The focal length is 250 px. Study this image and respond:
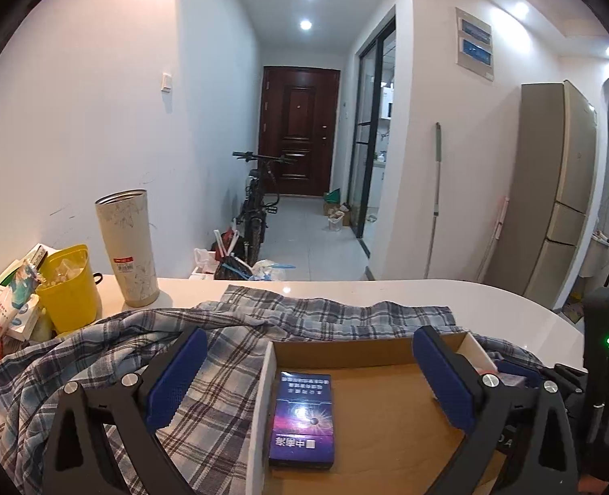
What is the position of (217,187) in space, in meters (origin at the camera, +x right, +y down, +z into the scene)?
(-0.747, -0.517, 1.985)

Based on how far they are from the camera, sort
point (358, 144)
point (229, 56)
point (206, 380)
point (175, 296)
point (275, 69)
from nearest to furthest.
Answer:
point (206, 380)
point (175, 296)
point (229, 56)
point (358, 144)
point (275, 69)

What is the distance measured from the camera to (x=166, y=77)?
834 millimetres

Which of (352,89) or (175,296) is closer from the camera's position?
(175,296)

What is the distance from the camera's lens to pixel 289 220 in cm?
301.2

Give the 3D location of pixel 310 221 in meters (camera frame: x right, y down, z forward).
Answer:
(0.069, -0.318, 3.025)

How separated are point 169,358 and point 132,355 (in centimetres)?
20.0

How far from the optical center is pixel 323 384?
0.213m

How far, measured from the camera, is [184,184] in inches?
52.50

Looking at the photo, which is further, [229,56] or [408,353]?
[229,56]

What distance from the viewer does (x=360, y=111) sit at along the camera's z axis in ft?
8.306

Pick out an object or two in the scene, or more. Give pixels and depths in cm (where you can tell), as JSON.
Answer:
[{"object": "purple cigarette pack", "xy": [303, 419], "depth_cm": 17.4}, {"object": "yellow cup", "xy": [71, 290]}, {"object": "plaid shirt", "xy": [214, 386], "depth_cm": 21.6}, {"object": "tall marbled tumbler", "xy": [127, 249], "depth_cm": 28.0}, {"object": "shallow cardboard box", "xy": [267, 370], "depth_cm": 20.4}, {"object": "white table", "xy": [391, 290], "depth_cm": 41.9}]

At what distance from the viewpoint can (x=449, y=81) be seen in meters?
1.065

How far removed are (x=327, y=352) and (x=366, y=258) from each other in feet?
6.636

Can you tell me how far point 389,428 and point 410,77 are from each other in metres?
1.583

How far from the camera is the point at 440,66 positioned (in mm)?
1028

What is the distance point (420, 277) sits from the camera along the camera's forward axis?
1580mm

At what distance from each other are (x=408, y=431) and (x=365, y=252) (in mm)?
2204
